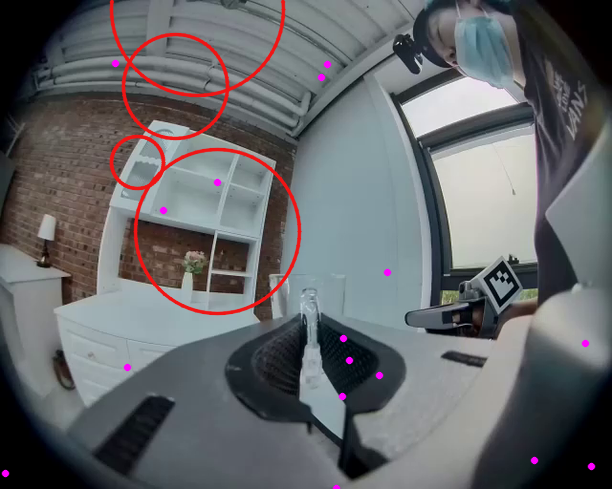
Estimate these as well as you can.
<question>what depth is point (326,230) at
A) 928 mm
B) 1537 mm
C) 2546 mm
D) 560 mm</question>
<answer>A</answer>
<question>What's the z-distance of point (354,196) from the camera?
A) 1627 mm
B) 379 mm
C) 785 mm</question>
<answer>C</answer>
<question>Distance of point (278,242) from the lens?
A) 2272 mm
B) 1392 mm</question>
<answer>B</answer>
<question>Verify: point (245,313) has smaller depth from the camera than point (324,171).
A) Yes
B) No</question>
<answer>A</answer>
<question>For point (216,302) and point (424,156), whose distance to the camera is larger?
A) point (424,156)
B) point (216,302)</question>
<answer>B</answer>
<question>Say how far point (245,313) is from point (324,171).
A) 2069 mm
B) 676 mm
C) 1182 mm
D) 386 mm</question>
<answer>C</answer>
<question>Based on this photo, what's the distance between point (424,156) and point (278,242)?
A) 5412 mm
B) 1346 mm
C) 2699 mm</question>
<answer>B</answer>
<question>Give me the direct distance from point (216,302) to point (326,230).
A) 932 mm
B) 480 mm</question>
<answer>A</answer>
